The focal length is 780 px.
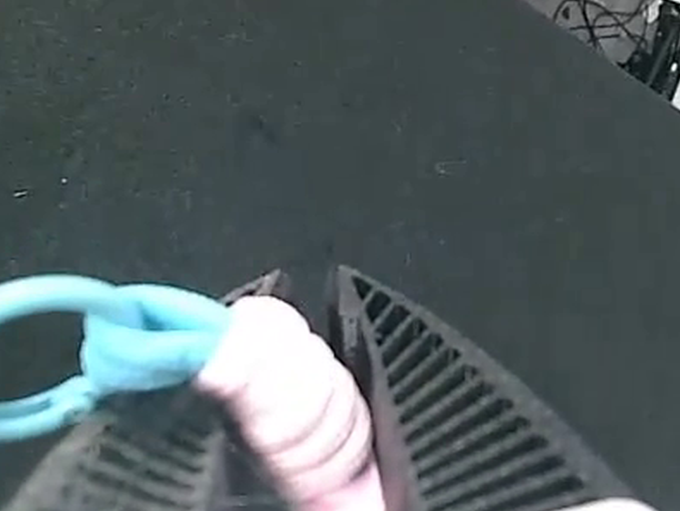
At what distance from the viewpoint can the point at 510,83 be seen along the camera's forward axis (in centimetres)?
32.6

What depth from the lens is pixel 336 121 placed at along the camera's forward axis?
0.298 metres

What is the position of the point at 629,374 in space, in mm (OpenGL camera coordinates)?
(110, -45, -297)

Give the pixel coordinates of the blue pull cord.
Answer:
(150, 326)

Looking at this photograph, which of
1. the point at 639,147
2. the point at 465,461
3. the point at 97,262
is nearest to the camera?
the point at 465,461

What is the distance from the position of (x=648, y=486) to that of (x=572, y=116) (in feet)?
0.493

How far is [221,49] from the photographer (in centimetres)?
29.4

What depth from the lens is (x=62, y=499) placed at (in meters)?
0.090

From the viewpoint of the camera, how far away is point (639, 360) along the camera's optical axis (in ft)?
0.984

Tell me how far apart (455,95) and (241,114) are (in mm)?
90

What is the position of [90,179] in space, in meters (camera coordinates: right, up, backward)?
(-0.083, 0.026, -0.266)

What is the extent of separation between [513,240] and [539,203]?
0.021m

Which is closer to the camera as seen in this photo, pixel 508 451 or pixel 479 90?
pixel 508 451

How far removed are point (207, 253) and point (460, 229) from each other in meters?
0.096

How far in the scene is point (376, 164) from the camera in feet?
0.972

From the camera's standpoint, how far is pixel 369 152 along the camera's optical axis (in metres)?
0.297

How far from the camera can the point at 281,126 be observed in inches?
11.45

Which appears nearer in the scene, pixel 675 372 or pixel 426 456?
pixel 426 456
